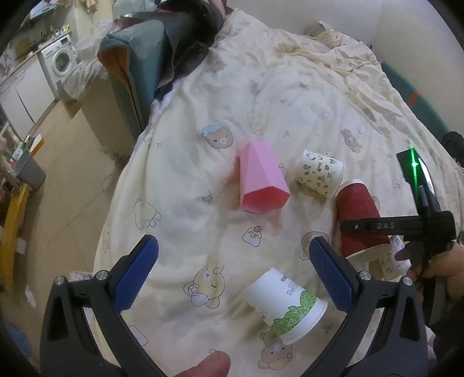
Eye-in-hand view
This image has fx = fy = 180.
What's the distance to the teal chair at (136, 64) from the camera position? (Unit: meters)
About 0.228 meters.

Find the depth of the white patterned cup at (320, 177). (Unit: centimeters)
The depth is 24.6 centimeters.

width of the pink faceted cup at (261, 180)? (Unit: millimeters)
That'd be about 59 millimeters.

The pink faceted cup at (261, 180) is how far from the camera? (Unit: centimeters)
About 21.4 centimeters from the camera.

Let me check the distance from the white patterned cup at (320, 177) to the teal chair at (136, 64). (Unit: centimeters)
About 36.5 centimeters.

